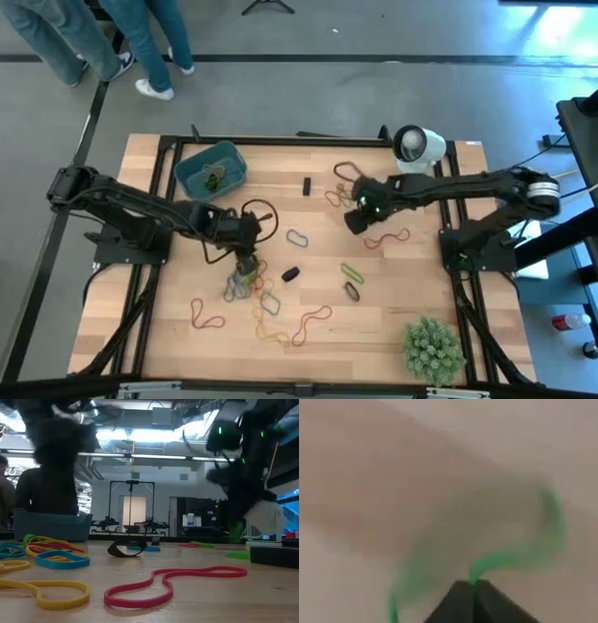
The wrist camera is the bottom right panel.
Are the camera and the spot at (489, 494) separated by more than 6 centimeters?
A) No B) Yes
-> B
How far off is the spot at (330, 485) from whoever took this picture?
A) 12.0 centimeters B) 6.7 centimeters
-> A
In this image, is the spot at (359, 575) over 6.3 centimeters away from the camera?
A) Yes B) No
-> A
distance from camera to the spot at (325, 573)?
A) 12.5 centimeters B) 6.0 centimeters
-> A
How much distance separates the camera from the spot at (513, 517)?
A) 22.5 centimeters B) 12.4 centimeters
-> B
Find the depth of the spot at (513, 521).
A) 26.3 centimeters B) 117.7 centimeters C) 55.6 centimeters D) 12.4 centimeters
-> D
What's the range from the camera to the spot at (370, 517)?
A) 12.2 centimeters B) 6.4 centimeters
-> A
